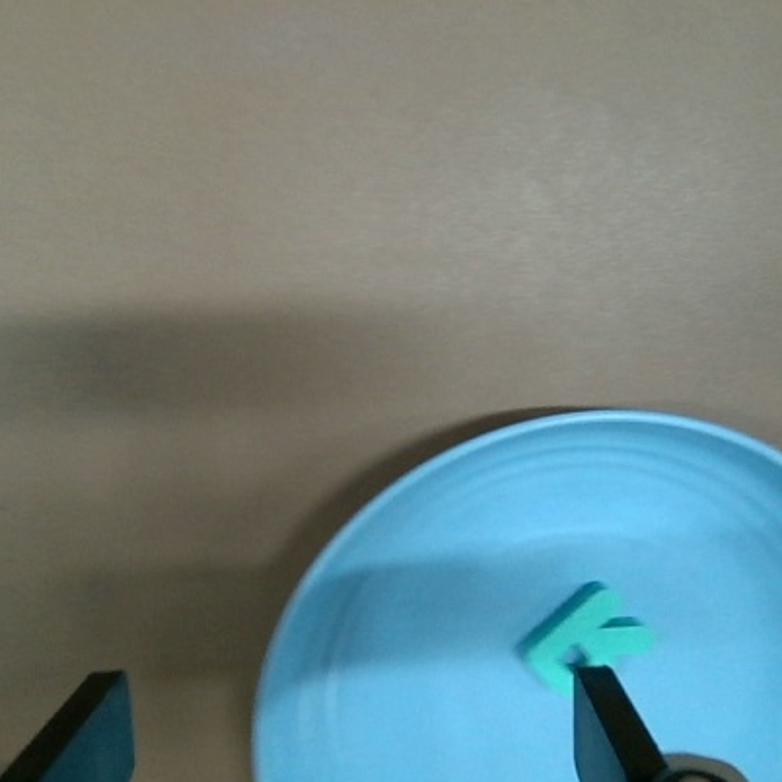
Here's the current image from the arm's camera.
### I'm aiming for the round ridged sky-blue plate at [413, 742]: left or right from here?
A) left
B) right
B) right

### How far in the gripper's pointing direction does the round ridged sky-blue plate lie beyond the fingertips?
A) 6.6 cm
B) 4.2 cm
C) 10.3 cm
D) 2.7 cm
A) 6.6 cm

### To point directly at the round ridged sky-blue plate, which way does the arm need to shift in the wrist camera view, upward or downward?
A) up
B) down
B) down

